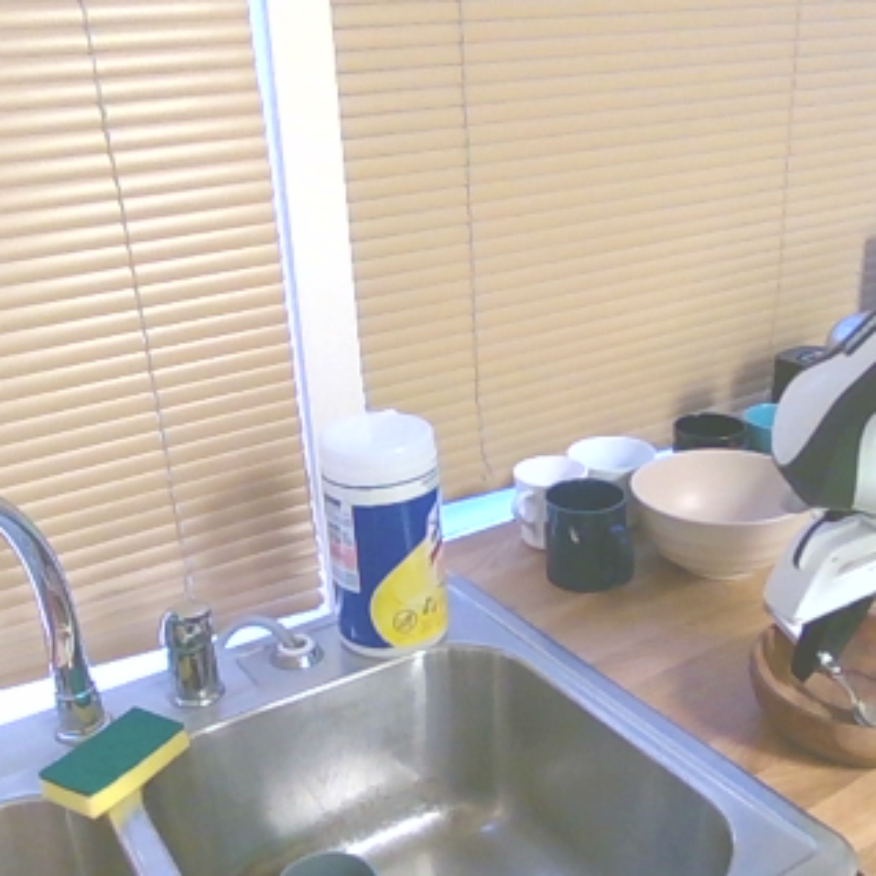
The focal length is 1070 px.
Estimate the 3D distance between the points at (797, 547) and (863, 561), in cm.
7.2
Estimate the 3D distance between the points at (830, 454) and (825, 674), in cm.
32.4
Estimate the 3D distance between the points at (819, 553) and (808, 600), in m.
0.038
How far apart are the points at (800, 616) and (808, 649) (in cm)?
12.0
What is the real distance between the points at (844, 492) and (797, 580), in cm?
13.6
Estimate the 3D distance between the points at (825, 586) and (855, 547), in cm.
3.5
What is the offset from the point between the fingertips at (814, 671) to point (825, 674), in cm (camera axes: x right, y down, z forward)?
0.5, 0.0, -1.2
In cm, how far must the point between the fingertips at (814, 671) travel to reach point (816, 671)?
1.7
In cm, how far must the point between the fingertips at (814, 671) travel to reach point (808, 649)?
3.0
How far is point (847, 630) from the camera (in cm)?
87.9
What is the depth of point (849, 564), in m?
0.795
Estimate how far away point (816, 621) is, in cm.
87.6
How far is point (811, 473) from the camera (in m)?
0.662
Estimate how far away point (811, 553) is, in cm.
77.3
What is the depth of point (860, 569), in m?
0.806
